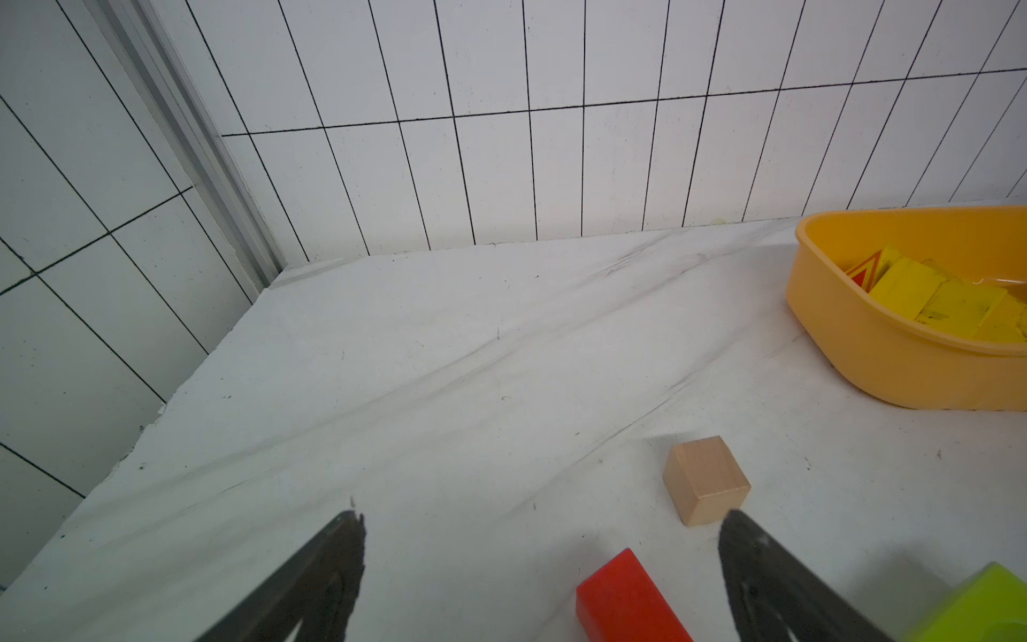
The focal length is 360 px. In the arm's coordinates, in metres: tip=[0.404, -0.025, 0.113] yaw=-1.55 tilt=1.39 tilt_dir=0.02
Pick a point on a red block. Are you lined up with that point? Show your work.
Red block: pixel (627, 601)
Where the gripper would land if lowered straight down: below the picture
Offset right in the picture ≈ 0.035 m
Offset up in the picture ≈ 0.005 m
Picture right, in the arm's axes = (cos(yaw), sin(yaw)) = (cos(-1.55), sin(-1.55)) = (0.021, -1.000)
Picture up, in the arm's axes = (-sin(yaw), cos(yaw)) = (1.000, 0.021)
Move = offset right · picture right + offset up · picture up = 0.035 · (0.021, -1.000) + 0.005 · (1.000, 0.021) = (0.006, -0.035) m
Goal = tip + move = (0.404, -0.025) + (0.006, -0.035) = (0.410, -0.060) m
Length of the move = √(0.006² + (-0.035)²) = 0.036 m
Lined up (within 0.02 m)? 0.036 ≥ 0.02, so no
